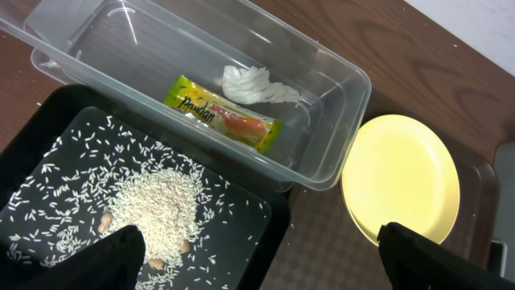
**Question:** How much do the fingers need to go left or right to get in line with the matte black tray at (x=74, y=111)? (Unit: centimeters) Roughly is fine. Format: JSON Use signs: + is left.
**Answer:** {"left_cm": 20}

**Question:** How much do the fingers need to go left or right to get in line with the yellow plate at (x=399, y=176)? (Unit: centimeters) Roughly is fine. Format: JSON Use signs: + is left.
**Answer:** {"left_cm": -20}

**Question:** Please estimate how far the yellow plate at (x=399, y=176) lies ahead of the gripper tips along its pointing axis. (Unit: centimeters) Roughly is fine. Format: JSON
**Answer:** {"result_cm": 24}

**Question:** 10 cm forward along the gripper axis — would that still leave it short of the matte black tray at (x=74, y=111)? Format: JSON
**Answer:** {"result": true}

